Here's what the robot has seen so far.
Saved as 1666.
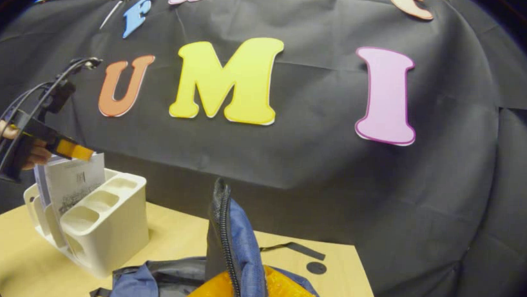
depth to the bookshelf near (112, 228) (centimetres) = 30.7
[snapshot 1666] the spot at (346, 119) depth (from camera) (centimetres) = 50.2
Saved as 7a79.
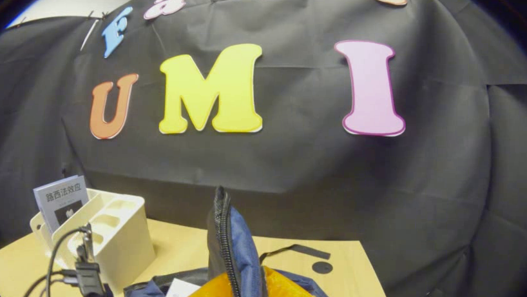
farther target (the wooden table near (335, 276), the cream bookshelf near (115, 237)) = wooden table
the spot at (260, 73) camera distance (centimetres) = 56.6
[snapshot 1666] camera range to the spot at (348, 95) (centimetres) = 50.4
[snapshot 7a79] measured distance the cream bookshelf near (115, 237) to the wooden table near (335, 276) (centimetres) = 51.1
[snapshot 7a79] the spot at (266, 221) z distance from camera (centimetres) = 58.3
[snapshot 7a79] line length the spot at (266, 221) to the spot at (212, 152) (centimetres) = 28.0
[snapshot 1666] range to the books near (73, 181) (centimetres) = 32.9
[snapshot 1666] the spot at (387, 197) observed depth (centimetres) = 49.6
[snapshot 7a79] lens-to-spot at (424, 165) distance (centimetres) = 45.4
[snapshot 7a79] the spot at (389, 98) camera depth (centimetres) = 45.1
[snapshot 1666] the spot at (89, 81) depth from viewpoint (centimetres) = 76.0
